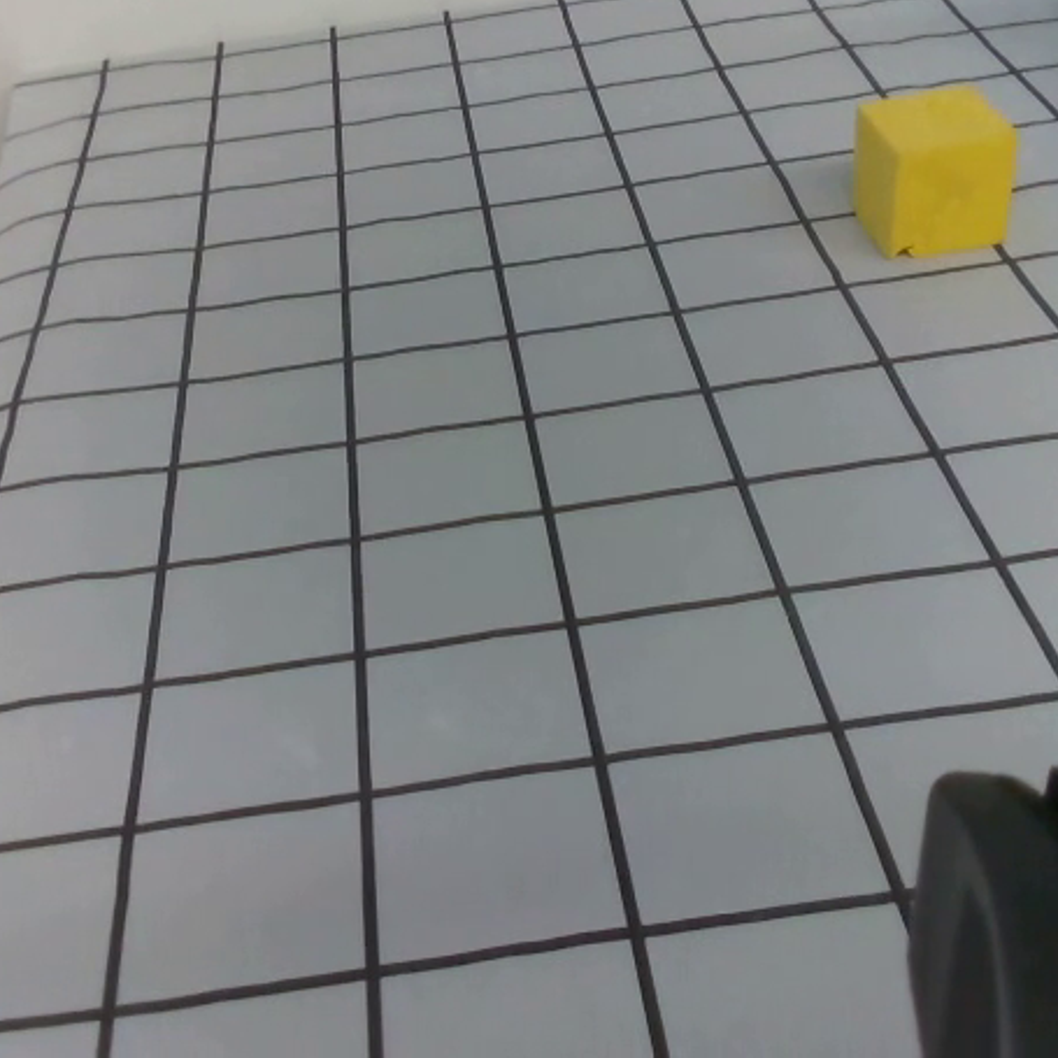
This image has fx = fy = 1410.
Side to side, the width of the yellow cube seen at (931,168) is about 5cm.
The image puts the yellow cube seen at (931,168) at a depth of 42cm.
